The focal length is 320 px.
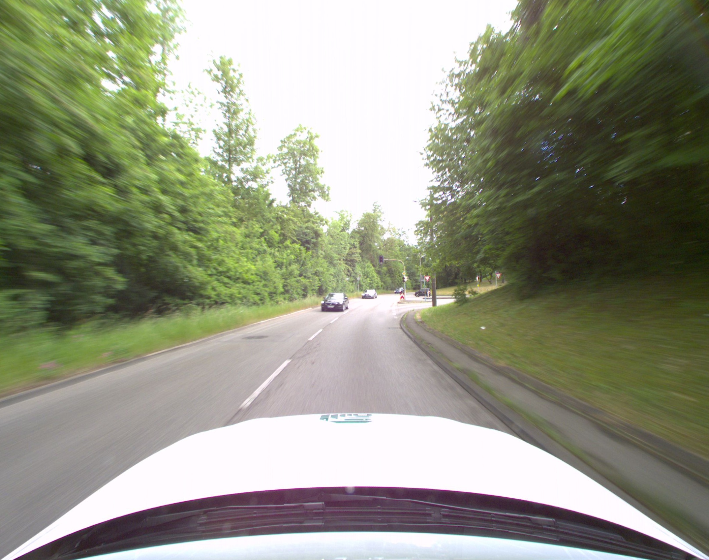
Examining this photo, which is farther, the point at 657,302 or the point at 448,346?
the point at 448,346

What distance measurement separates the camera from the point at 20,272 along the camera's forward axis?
23.6 ft

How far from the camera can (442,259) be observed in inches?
683

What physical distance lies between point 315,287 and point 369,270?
34.6 m

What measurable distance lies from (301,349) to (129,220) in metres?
5.60

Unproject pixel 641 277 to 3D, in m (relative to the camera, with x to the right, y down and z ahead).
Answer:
(6.47, -0.04, 7.52)

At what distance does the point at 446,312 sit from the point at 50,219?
1382 cm

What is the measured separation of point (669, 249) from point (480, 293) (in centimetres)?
1092

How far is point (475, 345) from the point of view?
7.83 meters

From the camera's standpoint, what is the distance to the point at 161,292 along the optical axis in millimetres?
12985

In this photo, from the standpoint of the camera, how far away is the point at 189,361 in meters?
7.10

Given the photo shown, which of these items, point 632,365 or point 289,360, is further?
point 289,360

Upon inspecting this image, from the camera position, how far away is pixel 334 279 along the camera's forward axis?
37.3 metres

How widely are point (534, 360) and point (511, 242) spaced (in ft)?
21.1

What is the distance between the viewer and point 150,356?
7295 mm

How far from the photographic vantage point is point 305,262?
30.0m

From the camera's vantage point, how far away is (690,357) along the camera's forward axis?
422 cm

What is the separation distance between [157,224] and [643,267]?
12245mm

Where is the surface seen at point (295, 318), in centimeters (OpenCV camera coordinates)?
(-356, 225, 1877)

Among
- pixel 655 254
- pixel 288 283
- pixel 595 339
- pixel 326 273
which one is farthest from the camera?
pixel 326 273

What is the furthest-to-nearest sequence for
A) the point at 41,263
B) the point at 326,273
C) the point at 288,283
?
the point at 326,273, the point at 288,283, the point at 41,263

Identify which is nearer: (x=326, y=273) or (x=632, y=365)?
(x=632, y=365)

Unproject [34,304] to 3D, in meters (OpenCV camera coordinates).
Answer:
(-6.38, 0.49, 6.07)
